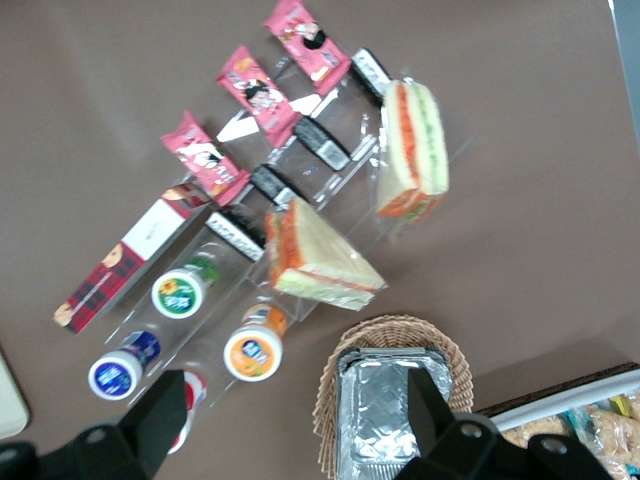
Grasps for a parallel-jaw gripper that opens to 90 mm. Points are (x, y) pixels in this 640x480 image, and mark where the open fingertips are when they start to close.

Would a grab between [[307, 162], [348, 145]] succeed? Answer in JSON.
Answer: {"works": false, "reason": "blocked"}

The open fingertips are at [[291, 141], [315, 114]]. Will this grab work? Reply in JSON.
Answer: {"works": true}

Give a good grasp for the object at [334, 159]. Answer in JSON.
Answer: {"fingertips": [[308, 162], [337, 128]]}

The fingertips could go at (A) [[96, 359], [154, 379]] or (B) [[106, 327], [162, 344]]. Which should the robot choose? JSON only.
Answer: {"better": "A", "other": "misses"}

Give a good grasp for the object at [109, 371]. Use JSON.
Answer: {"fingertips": [[103, 345], [148, 386]]}

